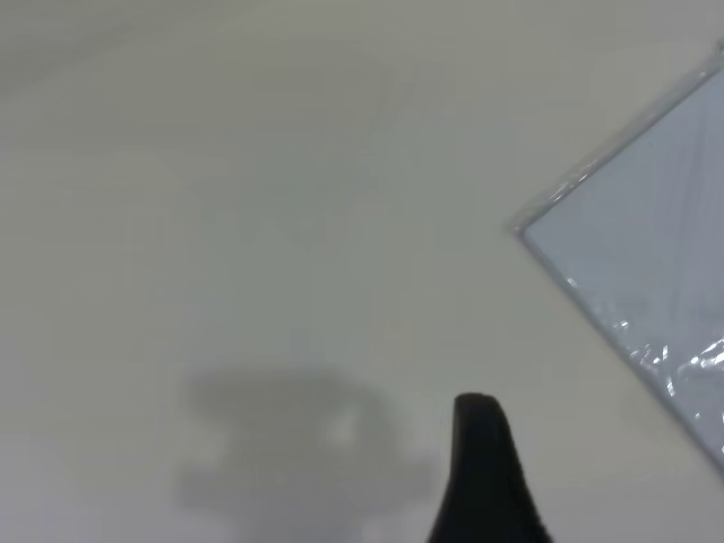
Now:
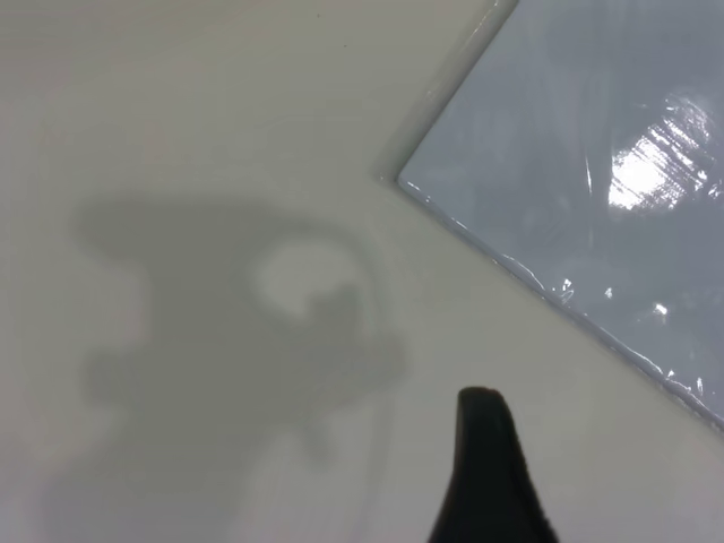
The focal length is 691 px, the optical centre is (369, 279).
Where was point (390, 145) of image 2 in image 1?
[528, 206]
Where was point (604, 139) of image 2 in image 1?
[696, 242]
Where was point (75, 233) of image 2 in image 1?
[300, 210]
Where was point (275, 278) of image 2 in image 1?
[422, 276]
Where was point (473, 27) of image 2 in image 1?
[608, 142]
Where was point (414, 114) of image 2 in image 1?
[551, 190]
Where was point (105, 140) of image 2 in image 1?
[337, 157]
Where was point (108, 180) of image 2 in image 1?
[331, 182]
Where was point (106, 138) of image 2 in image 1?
[338, 156]
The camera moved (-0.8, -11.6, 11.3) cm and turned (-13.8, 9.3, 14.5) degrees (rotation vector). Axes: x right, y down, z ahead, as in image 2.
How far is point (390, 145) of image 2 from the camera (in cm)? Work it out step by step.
In image 1: (528, 206)
Lens distortion: small
Without the rotation = (528, 206) rotated by (13.8, -9.3, -14.5) degrees = (374, 9)
Shift in y = 9 - 145 = -136 px
Pixels from centre = 9 - 279 = -270 px
Depth = (focal length · move down - pixels from centre · move ahead) / shift = (691 · (-11.6) - (-270) · 11.3) / (-136) = (-8015.6 - (-3051)) / (-136) = -4964.6 / (-136) = 36.5 cm
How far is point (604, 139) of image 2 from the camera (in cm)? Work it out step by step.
In image 1: (696, 242)
Lens distortion: small
Without the rotation = (696, 242) rotated by (13.8, -9.3, -14.5) degrees = (542, 10)
Shift in y = 10 - 139 = -129 px
Pixels from centre = 10 - 279 = -269 px
Depth = (focal length · move down - pixels from centre · move ahead) / shift = (691 · (-11.6) - (-269) · 11.3) / (-129) = (-8015.6 - (-3039.7)) / (-129) = -4975.9 / (-129) = 38.6 cm
